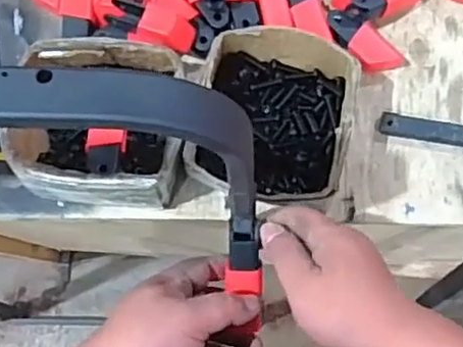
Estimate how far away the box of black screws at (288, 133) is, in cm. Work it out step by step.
Edge pixels: (271, 27), (271, 208)
Physical size ~ 17.0 cm
Apparent size = 208 - 27 = 181 px
Focal length ~ 660 px
Depth = focal length * physical size / apparent size = 660 * 17.0 / 181 = 62.0 cm
